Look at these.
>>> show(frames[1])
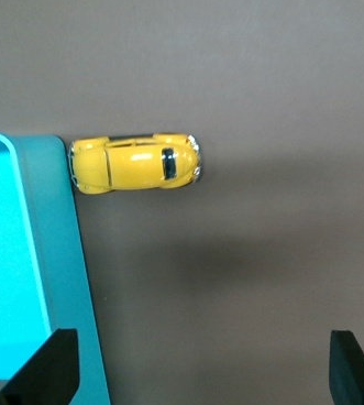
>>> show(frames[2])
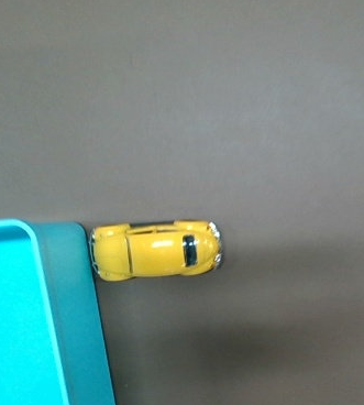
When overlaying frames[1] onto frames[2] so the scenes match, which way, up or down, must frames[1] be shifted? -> Down
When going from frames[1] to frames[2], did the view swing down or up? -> Up
